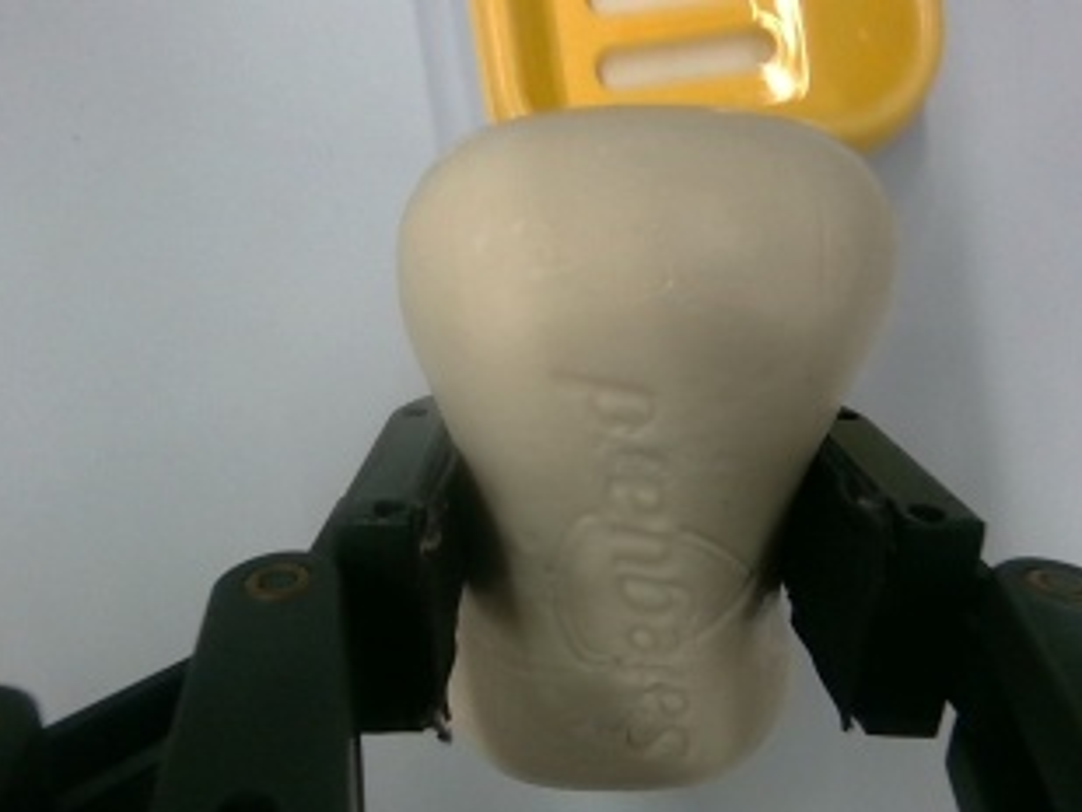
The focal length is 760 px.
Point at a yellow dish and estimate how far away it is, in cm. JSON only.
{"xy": [828, 61], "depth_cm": 17.1}
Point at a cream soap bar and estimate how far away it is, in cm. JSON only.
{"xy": [646, 246], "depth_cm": 5.9}
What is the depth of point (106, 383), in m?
0.190
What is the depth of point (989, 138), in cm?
19.1
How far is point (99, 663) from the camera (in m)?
0.197
